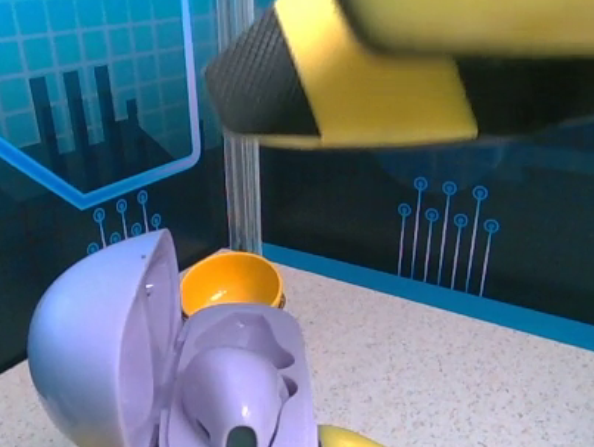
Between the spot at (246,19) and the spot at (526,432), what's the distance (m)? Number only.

0.599

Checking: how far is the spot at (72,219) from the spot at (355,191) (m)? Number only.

0.379

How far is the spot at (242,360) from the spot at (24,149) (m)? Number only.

0.586

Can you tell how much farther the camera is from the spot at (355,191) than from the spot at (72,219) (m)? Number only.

0.162

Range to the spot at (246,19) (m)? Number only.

0.791

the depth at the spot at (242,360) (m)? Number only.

0.071

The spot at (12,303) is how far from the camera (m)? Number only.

0.592

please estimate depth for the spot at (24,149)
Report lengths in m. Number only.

0.577

